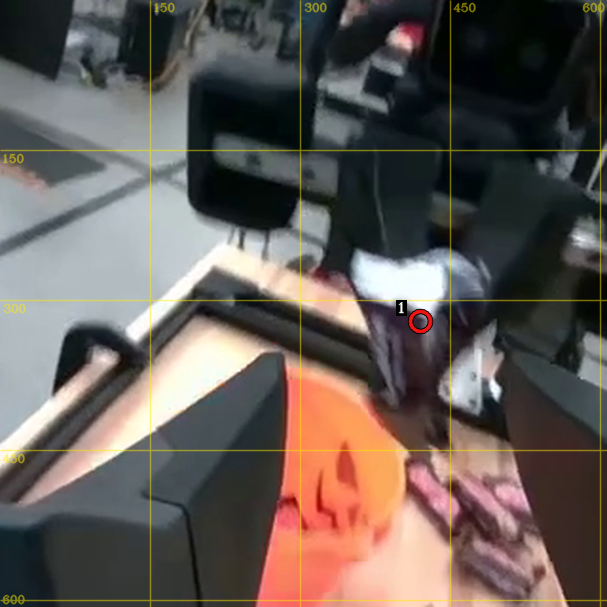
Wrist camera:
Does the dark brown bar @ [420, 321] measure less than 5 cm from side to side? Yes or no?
yes
